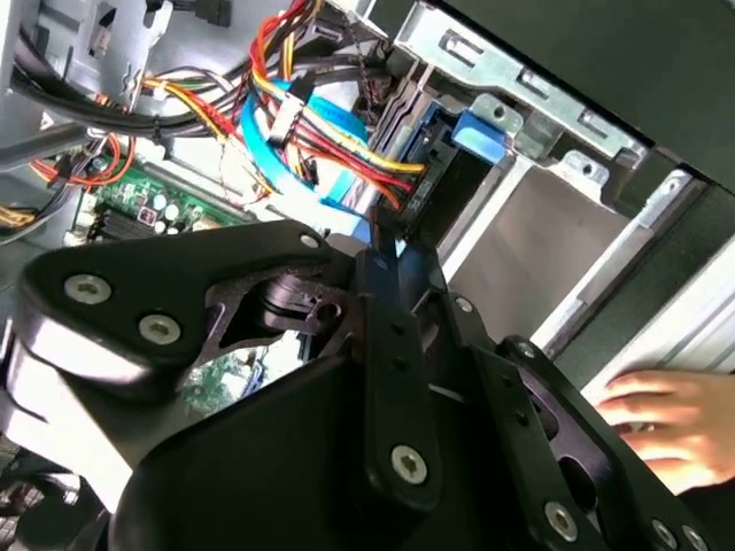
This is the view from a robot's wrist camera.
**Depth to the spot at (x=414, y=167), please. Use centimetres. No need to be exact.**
15 cm

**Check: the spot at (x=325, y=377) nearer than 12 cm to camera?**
Yes

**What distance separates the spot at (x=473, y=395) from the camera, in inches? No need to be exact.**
4 in

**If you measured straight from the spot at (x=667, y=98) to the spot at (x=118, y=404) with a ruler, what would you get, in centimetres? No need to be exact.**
15 cm

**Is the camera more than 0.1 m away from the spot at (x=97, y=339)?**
No

